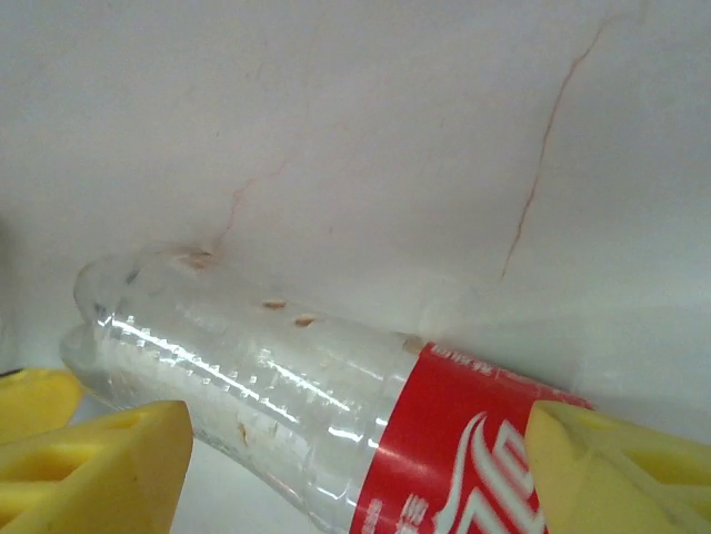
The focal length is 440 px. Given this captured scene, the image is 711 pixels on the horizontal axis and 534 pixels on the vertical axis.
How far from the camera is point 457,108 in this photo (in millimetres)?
126

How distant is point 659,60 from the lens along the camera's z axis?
0.104 metres

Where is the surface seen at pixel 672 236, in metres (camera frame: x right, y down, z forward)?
(0.083, -0.008, 0.112)

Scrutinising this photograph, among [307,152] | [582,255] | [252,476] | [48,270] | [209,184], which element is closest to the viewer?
[582,255]

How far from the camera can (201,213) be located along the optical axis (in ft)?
0.585

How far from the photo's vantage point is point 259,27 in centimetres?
14.5

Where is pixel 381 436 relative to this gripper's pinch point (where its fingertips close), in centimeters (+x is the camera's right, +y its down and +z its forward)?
(0.6, 1.0, 1.9)

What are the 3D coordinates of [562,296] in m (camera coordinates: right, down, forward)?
(0.062, 0.009, 0.128)

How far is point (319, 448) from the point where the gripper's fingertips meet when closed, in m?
0.032

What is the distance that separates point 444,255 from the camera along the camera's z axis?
0.140 m

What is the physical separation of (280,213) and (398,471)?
0.318 feet

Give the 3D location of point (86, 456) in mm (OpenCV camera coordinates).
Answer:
(-44, 31, 71)

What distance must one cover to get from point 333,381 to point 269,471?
1.38 inches

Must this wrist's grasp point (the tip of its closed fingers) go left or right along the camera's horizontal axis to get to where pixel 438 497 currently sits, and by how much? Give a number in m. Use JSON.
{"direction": "right", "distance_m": 0.019}

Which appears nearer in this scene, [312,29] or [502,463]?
[502,463]

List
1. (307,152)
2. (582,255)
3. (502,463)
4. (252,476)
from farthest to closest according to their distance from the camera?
(252,476) > (307,152) > (582,255) > (502,463)

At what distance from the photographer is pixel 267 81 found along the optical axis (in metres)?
0.150

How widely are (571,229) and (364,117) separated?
7.0 centimetres

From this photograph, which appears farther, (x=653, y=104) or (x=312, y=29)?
(x=312, y=29)

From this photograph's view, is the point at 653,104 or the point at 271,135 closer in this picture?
the point at 653,104

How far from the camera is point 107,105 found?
0.184 m

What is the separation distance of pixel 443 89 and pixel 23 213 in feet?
0.753

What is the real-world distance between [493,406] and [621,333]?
46mm

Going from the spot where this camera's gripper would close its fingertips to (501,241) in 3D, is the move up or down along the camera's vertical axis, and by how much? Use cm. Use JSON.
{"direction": "up", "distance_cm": 4.1}

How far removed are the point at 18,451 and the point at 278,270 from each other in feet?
0.351

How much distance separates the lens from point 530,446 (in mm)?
93

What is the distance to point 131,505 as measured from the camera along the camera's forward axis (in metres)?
0.072
